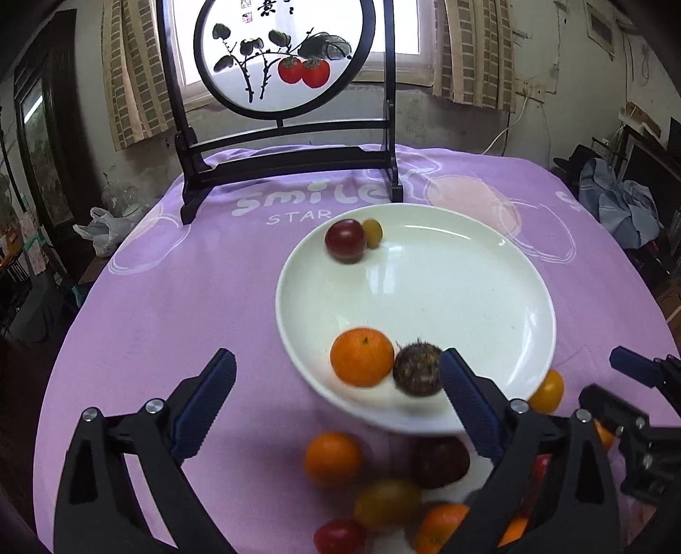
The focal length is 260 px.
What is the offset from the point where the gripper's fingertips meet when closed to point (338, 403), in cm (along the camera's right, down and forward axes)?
(0.1, 4.0, 1.7)

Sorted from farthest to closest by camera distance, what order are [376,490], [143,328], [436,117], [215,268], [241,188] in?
[436,117], [241,188], [215,268], [143,328], [376,490]

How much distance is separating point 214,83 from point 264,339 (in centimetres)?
41.9

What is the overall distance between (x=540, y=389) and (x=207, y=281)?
0.34 meters

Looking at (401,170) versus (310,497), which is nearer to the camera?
(310,497)

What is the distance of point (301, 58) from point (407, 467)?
1.504ft

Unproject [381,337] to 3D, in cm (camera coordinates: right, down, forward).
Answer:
(3.1, 3.9, 17.5)

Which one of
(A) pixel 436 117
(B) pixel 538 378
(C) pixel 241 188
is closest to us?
(B) pixel 538 378

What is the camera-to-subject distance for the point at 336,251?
0.26 meters

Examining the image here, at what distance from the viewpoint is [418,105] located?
2.680 feet

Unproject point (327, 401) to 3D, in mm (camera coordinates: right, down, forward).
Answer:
(-7, 90, 181)

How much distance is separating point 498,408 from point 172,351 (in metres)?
0.26

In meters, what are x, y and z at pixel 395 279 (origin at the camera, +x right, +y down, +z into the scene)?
(0.059, -0.001, 0.256)

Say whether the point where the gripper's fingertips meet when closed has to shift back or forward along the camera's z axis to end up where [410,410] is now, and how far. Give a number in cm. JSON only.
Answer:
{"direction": "forward", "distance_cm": 3.0}

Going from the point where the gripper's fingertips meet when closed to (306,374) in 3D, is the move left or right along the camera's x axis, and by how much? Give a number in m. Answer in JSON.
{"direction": "left", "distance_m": 0.019}

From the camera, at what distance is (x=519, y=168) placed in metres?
0.43

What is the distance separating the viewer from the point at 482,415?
6.8 centimetres

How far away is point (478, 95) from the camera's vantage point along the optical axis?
24.09 inches

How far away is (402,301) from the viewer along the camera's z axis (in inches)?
9.35

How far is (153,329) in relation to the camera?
0.743ft

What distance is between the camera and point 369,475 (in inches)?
5.55

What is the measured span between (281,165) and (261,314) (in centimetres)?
27.4

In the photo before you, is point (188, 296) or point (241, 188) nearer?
point (188, 296)

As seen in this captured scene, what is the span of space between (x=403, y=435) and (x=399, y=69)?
3.502 ft

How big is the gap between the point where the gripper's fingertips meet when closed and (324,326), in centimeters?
9.1

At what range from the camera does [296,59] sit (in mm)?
263

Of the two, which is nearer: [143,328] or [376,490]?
[376,490]
